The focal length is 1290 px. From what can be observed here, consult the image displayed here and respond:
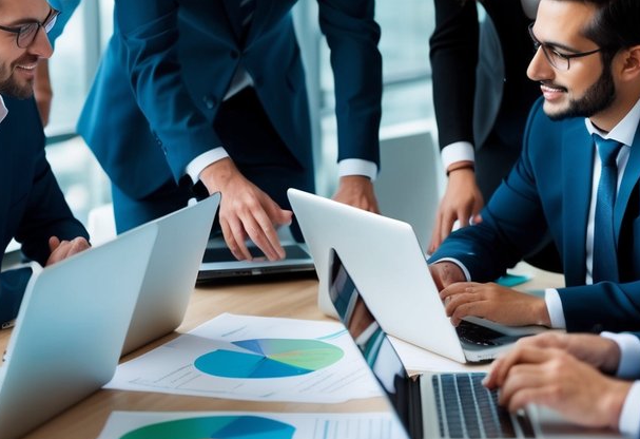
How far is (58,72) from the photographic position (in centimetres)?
514

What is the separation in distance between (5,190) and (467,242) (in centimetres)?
93

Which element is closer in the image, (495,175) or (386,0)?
(495,175)

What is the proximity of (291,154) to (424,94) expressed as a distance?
4.30 meters

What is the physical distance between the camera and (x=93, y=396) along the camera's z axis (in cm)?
194

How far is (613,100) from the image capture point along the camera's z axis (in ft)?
7.98

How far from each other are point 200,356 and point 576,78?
88 centimetres

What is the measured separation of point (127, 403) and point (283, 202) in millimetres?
1399

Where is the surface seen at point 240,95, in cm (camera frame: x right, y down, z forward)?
(-19, -30, 315)

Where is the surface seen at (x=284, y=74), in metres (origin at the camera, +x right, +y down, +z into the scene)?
(-0.09, -0.36, 3.22)

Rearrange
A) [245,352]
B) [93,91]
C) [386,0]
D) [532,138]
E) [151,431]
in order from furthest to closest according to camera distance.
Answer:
[386,0]
[93,91]
[532,138]
[245,352]
[151,431]

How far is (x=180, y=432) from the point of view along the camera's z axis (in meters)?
1.77

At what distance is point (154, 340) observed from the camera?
87.7 inches

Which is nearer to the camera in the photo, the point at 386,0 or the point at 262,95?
the point at 262,95

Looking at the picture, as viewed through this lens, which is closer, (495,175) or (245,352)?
(245,352)

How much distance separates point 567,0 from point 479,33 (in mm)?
776

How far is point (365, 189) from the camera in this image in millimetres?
2832

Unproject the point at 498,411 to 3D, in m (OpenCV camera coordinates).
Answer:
(0.24, 0.26, 1.79)

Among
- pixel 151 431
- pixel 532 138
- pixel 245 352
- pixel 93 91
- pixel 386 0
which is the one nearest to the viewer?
pixel 151 431

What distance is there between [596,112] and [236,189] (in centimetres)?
71

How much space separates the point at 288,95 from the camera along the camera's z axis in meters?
3.22

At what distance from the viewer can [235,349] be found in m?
2.17

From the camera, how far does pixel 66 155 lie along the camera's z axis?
526 centimetres
